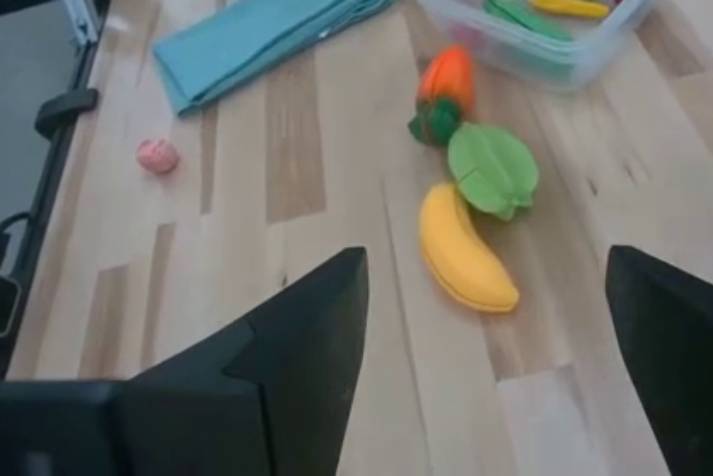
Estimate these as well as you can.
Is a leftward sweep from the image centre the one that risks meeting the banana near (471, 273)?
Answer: no
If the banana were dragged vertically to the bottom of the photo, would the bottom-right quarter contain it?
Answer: yes
